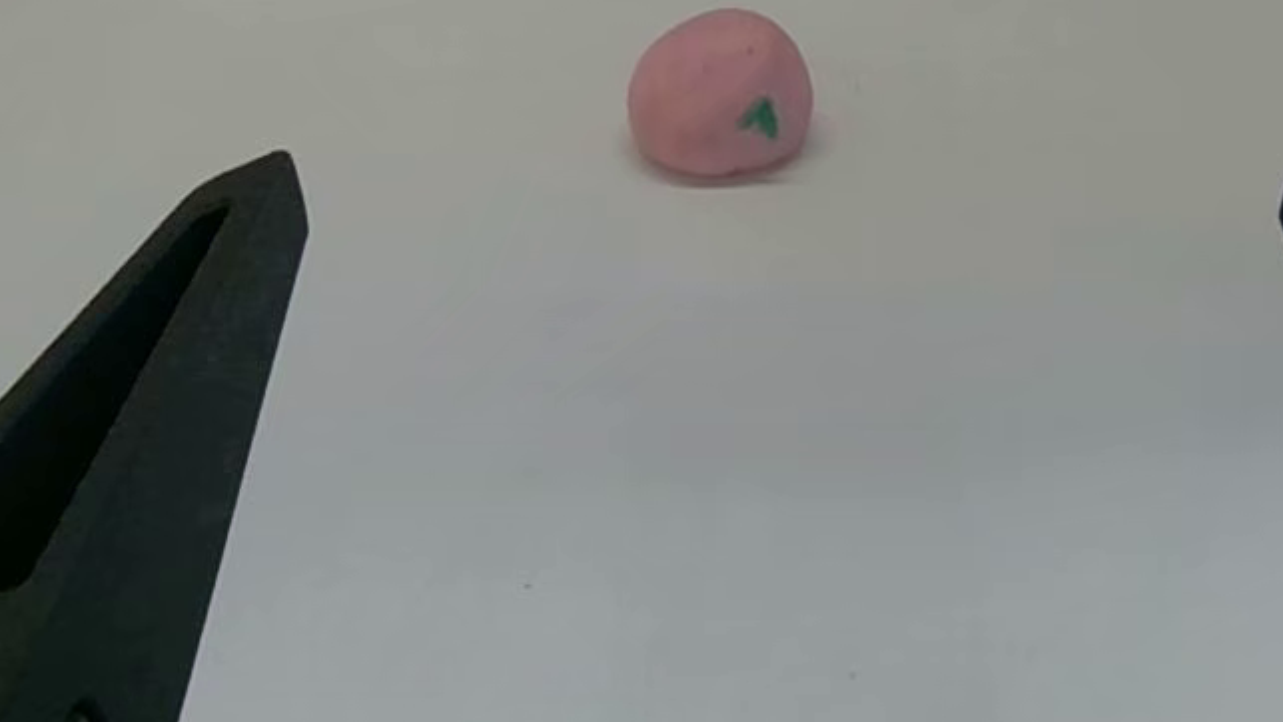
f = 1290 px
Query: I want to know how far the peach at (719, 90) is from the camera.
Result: The peach at (719, 90) sits about 40.9 cm away.
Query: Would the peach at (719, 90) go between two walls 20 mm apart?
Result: no
